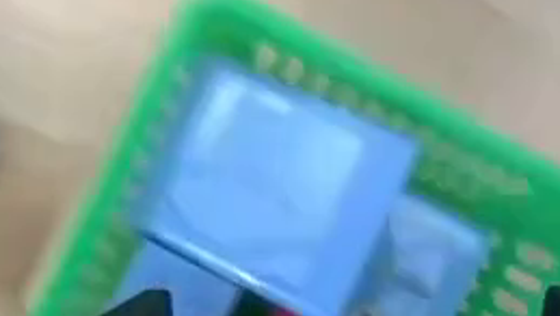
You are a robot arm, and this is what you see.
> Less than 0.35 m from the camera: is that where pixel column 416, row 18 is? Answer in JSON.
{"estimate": true}
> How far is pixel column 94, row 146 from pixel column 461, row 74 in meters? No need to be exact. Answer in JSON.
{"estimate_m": 0.11}
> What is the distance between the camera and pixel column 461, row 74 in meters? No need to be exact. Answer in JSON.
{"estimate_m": 0.22}
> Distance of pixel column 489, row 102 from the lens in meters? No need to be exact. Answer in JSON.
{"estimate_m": 0.22}
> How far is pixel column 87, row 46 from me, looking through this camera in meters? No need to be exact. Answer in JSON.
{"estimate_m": 0.20}
